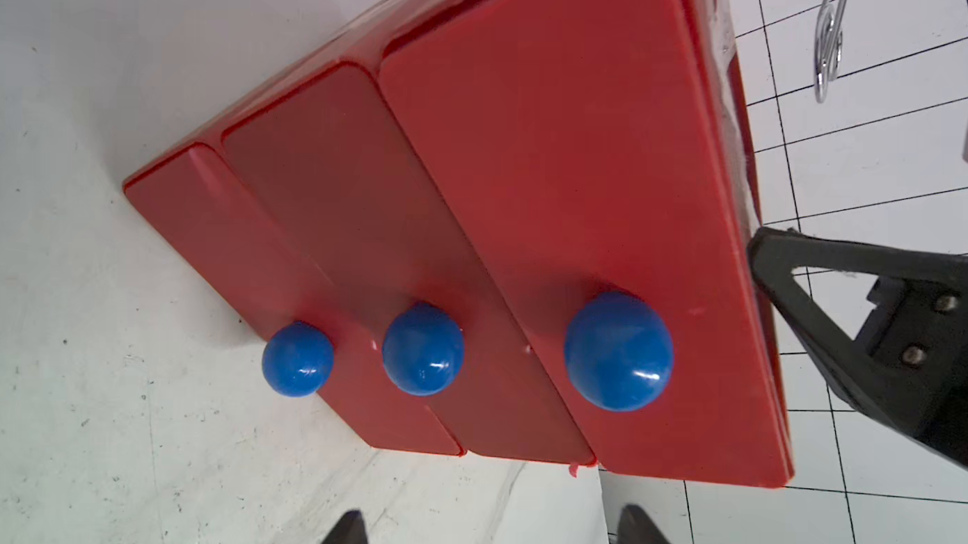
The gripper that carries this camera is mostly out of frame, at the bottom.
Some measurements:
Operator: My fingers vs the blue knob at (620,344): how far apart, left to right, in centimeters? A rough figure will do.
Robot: 4 cm right.
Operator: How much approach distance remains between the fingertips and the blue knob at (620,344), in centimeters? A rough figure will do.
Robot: Roughly 4 cm.
